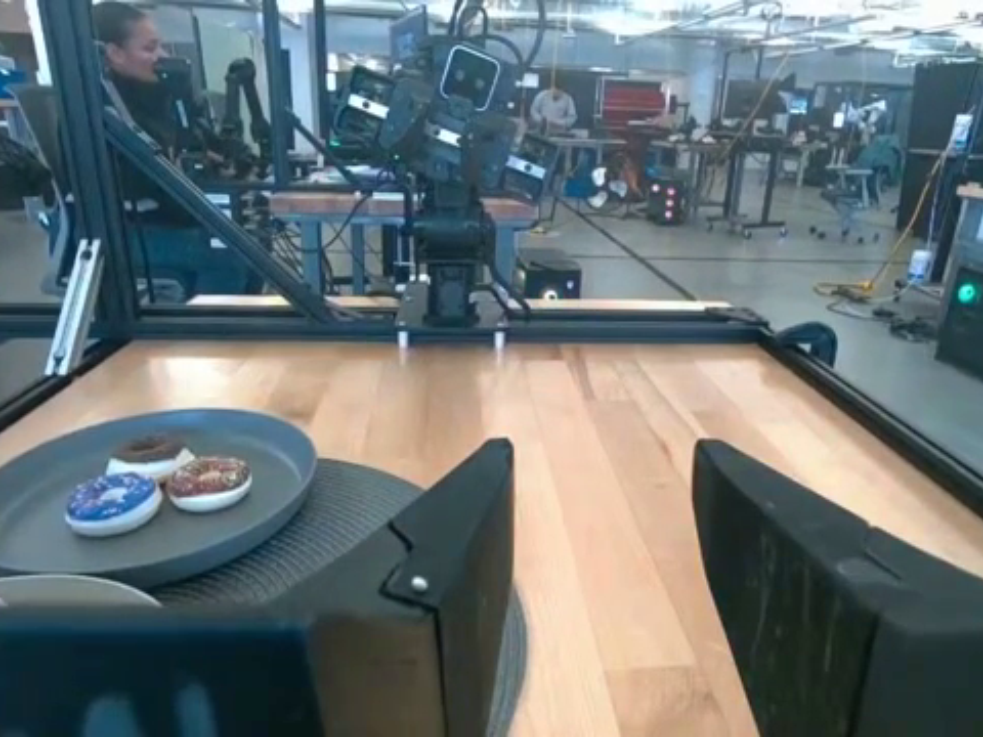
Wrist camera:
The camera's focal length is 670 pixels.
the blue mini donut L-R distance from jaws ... left 26.0 cm
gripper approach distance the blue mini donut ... 24.5 cm
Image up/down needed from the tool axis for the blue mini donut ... down
